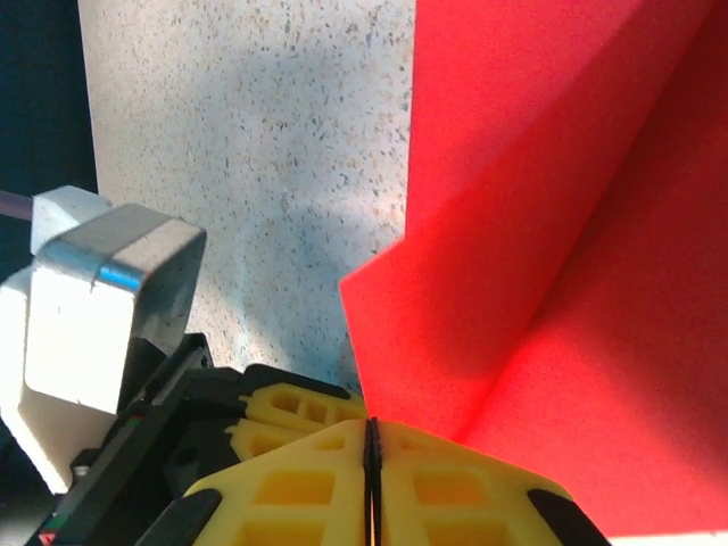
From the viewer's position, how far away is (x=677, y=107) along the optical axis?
0.270ft

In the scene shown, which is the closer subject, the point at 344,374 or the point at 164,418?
the point at 164,418

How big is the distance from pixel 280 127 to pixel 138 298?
0.408ft

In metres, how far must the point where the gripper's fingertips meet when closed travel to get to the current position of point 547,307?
0.050

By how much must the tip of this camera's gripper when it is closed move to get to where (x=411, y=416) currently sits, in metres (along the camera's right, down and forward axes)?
(0.010, 0.001, 0.020)

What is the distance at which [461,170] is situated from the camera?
0.387 ft

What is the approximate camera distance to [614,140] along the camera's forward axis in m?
0.089

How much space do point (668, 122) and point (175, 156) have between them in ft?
0.982

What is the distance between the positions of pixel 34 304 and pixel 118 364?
0.021 metres

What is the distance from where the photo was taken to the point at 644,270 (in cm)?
8.7

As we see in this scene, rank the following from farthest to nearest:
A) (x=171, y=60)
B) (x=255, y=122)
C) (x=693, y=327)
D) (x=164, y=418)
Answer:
(x=171, y=60), (x=255, y=122), (x=164, y=418), (x=693, y=327)

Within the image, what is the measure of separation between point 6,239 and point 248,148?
1.613 ft

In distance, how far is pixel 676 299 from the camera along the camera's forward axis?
84 millimetres

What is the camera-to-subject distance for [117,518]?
0.110 metres

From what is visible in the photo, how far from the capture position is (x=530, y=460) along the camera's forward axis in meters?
0.113

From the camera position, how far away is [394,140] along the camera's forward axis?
0.144 meters

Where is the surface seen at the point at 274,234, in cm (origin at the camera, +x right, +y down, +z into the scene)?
(-4.3, -2.0, 21.3)

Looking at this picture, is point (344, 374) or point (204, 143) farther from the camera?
point (204, 143)

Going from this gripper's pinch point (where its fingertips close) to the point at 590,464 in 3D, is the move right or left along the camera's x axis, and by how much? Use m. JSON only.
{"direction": "right", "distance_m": 0.050}

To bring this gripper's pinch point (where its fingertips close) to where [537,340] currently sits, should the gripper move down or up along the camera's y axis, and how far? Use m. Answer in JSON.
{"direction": "up", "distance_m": 0.019}

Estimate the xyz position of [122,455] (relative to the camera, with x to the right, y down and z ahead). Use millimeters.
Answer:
(-68, 50, 123)

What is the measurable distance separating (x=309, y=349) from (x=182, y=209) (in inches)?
6.76

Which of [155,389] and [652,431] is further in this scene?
[155,389]

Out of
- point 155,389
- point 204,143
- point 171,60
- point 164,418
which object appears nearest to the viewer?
point 164,418

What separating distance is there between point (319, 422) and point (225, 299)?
0.479 feet

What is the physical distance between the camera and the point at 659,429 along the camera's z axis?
9.0cm

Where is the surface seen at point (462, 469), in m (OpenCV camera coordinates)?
(0.015, 0.030, 0.069)
